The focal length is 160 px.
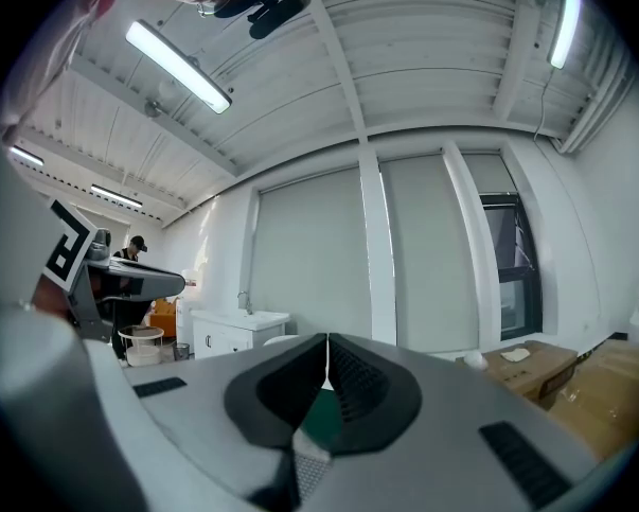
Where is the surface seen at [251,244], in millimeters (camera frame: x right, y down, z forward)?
(-934, -159, 2113)

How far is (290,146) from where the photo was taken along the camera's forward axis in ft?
5.84

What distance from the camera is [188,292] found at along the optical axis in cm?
206.0

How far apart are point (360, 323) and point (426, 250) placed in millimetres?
930

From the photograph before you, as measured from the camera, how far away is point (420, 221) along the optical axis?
4.545ft

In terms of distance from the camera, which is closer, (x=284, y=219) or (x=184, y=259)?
(x=284, y=219)

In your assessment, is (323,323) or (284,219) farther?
(284,219)

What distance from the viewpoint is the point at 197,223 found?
8.788ft

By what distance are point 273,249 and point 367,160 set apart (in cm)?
153.0

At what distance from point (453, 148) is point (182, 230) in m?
4.81

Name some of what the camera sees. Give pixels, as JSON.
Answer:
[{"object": "mat", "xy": [309, 468]}]

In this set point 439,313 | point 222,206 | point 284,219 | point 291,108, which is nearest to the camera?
point 439,313

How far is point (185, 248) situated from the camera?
8.879 feet

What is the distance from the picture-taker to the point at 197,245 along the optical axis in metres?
2.50

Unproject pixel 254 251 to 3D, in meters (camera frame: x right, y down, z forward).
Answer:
(-0.877, -0.056, 2.093)

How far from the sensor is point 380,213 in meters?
1.42

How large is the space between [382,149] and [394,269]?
4.415 ft

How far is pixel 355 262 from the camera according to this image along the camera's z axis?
5.103ft
